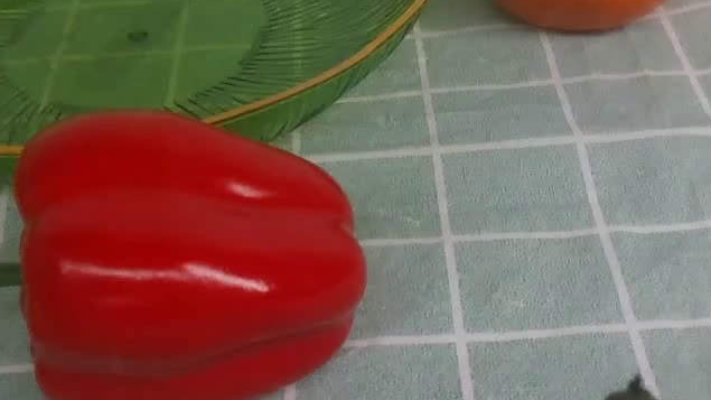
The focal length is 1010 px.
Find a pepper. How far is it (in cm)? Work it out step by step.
Pixel: (189, 273)
Endpoints: (23, 224), (342, 344)
Size in the image = sqrt((342 - 23)**2 + (344 - 224)**2) = 341 px
Actual size ~ 8.4 cm
Depth = focal length * actual size / size in the image = 1010 * 8.4 / 341 = 24.9 cm
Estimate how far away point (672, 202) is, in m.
0.32
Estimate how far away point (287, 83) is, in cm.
38.0
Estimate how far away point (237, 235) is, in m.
0.24
